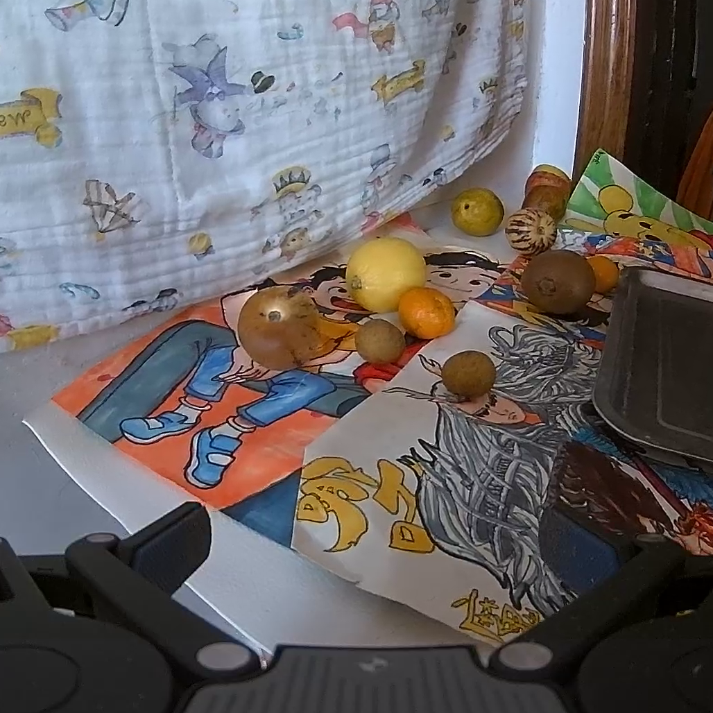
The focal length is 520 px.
From this vantage point, how far off is the kiwi at <379, 343>, in cm? Reply in plain English. The kiwi at <379, 343> has a depth from the camera of 30.7 cm.
Looking at the picture, what's the actual width of the kiwi at <379, 343>, in cm? Reply in plain English. The physical width of the kiwi at <379, 343> comes out to 2.9 cm.
If I'm looking through this camera, how far away is the grey metal tray at <711, 374>, in cm? Reply in plain English. Relative to the camera, the grey metal tray at <711, 374> sits at a depth of 31.8 cm.
Camera distance of the yellow lemon at <476, 209>, in cm? Reply in plain English. From where the picture was taken, the yellow lemon at <476, 209> is about 51.8 cm away.
distance from camera to the brown round fruit at <557, 281>, in cm? Reply in plain English. The brown round fruit at <557, 281> sits 36.4 cm from the camera.
